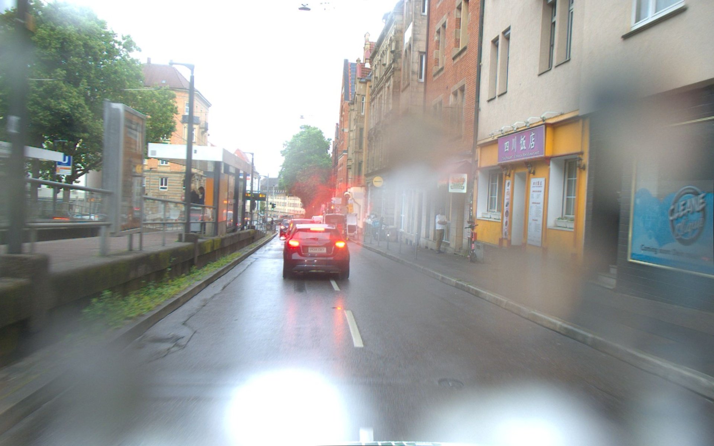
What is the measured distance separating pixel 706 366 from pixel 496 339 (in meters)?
2.81

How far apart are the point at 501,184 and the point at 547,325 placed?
1175 centimetres

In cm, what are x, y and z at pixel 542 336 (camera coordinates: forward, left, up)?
(862, -258, -161)

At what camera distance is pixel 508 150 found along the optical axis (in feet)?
58.1

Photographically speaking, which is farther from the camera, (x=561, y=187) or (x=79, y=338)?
(x=561, y=187)

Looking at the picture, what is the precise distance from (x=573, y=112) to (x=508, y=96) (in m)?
4.69

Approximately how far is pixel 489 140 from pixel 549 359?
556 inches

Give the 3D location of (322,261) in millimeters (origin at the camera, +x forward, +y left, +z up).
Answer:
(15089, 1011, -1021)

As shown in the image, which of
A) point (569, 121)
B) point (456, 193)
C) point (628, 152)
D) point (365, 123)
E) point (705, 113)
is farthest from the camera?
point (365, 123)

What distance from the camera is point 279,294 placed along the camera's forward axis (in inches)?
496

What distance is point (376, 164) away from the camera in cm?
5191

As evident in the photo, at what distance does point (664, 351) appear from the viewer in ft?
22.5

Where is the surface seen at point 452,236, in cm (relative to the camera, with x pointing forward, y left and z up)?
(2505, -373, -69)

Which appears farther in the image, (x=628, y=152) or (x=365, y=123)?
(x=365, y=123)

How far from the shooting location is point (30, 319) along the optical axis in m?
5.65

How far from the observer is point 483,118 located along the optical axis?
21.3 meters

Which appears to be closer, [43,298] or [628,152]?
[43,298]

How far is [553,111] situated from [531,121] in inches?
24.1

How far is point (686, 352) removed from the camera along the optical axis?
674 cm

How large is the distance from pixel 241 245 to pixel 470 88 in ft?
38.6

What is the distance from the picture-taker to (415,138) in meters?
34.4

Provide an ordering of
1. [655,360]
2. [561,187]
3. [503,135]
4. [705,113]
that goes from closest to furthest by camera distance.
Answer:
[655,360] → [705,113] → [561,187] → [503,135]

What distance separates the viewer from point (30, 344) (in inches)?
224
